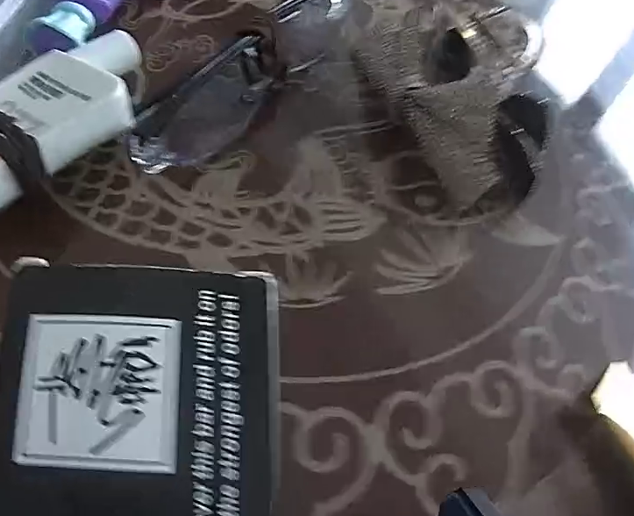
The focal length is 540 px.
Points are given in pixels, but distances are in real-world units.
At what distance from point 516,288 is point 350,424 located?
0.085 metres

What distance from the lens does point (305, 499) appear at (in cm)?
13.3

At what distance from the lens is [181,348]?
10.8cm

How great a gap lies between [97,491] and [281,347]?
73 millimetres

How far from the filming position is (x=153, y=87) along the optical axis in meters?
0.193

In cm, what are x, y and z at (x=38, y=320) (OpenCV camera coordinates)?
(-5.9, 1.2, 10.3)

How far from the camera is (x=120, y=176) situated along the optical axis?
0.553ft

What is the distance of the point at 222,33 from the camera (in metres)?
0.220

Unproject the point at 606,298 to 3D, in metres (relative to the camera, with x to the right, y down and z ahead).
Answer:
(0.122, 0.012, 0.203)

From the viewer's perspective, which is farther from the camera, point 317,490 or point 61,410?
point 317,490

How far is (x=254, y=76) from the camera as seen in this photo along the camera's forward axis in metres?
0.198

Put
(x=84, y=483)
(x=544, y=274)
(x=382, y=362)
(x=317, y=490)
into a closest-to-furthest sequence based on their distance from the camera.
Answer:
1. (x=84, y=483)
2. (x=317, y=490)
3. (x=382, y=362)
4. (x=544, y=274)

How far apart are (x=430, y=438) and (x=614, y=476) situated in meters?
0.081

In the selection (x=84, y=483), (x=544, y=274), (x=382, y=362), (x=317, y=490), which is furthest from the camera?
(x=544, y=274)

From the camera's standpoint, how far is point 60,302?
4.18 inches

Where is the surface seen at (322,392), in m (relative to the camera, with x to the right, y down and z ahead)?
(0.002, 0.038, 0.150)

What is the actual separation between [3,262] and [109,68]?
0.248 ft

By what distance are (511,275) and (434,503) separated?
89 millimetres

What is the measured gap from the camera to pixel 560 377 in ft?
0.579

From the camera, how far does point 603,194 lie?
0.238 meters

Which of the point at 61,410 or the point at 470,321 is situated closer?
the point at 61,410

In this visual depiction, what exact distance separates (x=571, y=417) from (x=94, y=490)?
15.6cm

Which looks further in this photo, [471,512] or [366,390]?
[366,390]
